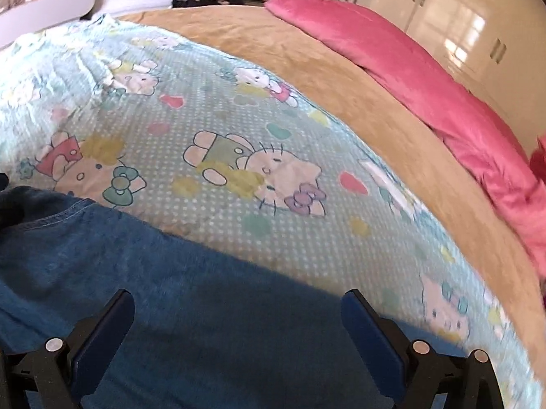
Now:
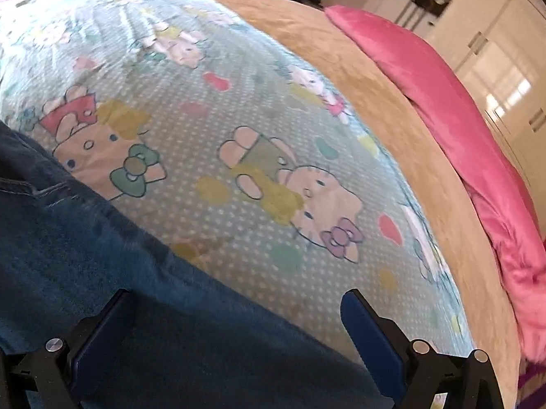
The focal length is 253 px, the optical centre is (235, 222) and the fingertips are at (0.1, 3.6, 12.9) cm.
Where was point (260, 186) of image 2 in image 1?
[224, 174]
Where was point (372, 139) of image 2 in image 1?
[321, 112]
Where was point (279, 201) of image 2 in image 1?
[242, 182]
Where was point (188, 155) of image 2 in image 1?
[160, 165]
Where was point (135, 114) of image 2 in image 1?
[111, 144]
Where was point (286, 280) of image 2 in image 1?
[260, 241]
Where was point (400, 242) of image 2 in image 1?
[365, 192]
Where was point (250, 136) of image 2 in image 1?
[208, 138]
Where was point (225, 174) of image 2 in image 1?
[193, 172]
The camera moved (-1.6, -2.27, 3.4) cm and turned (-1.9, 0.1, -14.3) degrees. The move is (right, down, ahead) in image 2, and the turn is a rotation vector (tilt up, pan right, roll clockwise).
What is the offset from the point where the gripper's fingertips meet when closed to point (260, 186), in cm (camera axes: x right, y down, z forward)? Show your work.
Same point in image 1: (224, 174)
Lens distortion: small
Without the rotation = (224, 174) rotated by (1.9, -0.1, 14.3) degrees = (237, 164)
Shift in x = 237 - 260 = -23 px
Pixels from centre = 237 - 235 = 2 px
Depth = (focal length * move right - pixels from centre * move ahead) / shift = (253 * (-1.6) - 2 * 3.4) / (-23) = (-404.8 - 6.8) / (-23) = -411.6 / (-23) = 17.9 cm
Right of the camera = (x - centre x) * depth / focal length = (260 - 235) * 17.9 / 253 = 1.8 cm
Down from the camera = (y - centre y) * depth / focal length = (186 - 222) * 17.9 / 253 = -2.5 cm
Offset = (right, down, depth) - fingertips = (1.8, -2.5, 17.9) - (0.1, 3.6, 12.9) = (1.7, -6.1, 5.0) cm
Between the fingers? no
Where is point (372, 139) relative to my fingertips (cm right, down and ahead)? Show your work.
Same point in image 1: (321, 112)
Lens distortion: too large to triangulate
Depth ≈ 25.9 cm
Right of the camera ≈ 16.4 cm
Down from the camera ≈ -10.0 cm
Offset = (right, down, depth) - fingertips = (16.4, -10.0, 25.9) - (0.1, 3.6, 12.9) = (16.3, -13.6, 13.0) cm
Between the fingers? no
